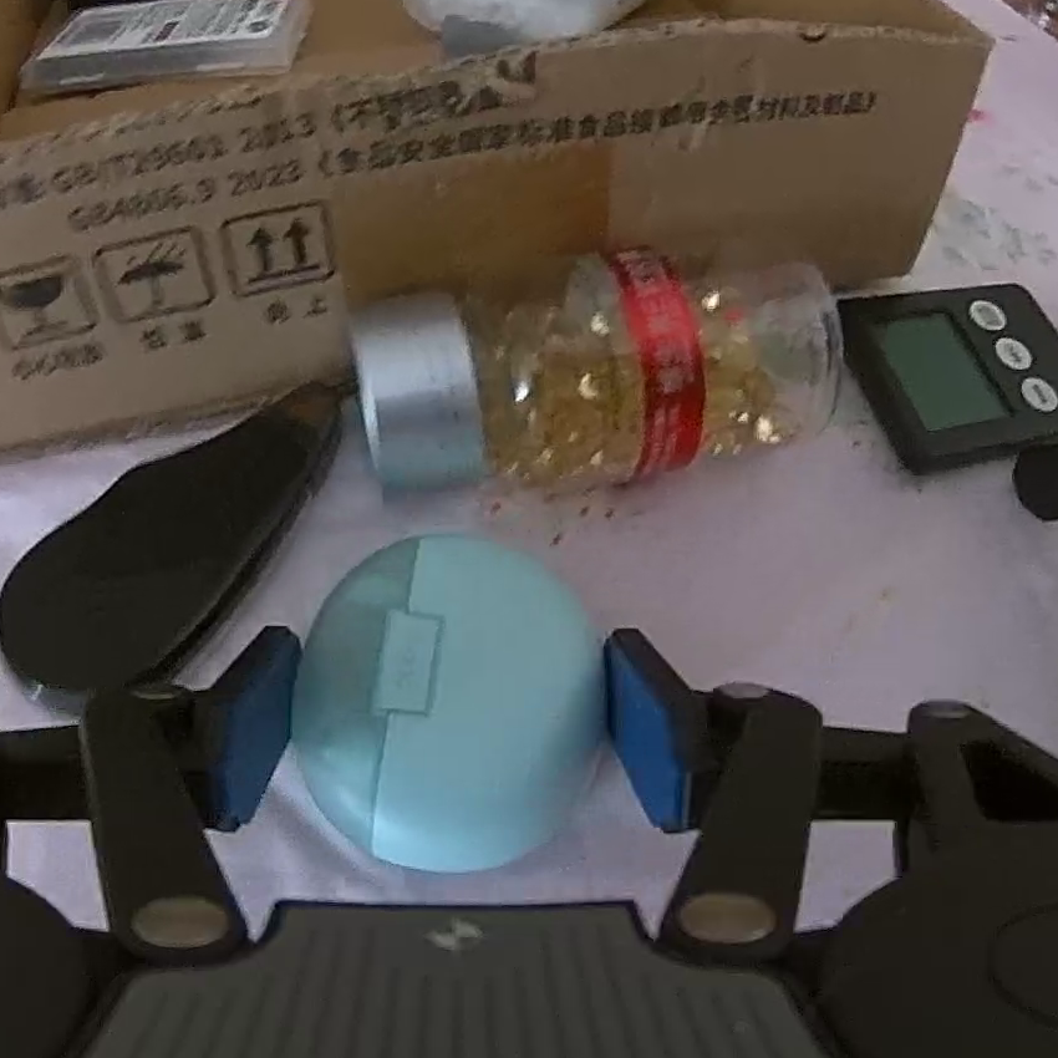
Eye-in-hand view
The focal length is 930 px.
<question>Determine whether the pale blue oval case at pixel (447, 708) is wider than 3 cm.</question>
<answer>Yes</answer>
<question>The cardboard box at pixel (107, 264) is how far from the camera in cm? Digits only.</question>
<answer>16.0</answer>
